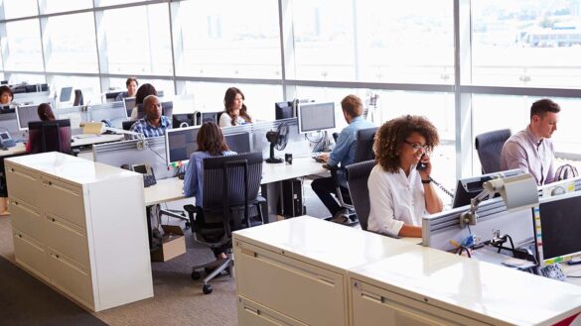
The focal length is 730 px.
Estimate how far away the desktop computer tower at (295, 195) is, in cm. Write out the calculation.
Edges: (290, 179), (294, 217)
Physical size: about 33.2 cm
Apparent size = sqrt((294 - 290)^2 + (217 - 179)^2) = 38 px
Distance = focal length * physical size / apparent size = 730 * 33.2 / 38 = 637.8 cm
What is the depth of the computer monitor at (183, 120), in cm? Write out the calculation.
Edges: (172, 121), (195, 120)
Physical size: about 23.0 cm
Apparent size = sqrt((195 - 172)^2 + (121 - 120)^2) = 23 px
Distance = focal length * physical size / apparent size = 730 * 23.0 / 23 = 730.0 cm
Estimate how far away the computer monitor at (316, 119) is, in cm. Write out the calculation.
Edges: (297, 117), (335, 117)
Physical size: about 34.7 cm
Apparent size = 335 - 297 = 38 px
Distance = focal length * physical size / apparent size = 730 * 34.7 / 38 = 666.6 cm
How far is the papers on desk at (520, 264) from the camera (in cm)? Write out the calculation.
Edges: (503, 261), (533, 266)
Physical size: about 13.3 cm
Apparent size = sqrt((533 - 503)^2 + (266 - 261)^2) = 30 px
Distance = focal length * physical size / apparent size = 730 * 13.3 / 30 = 323.6 cm
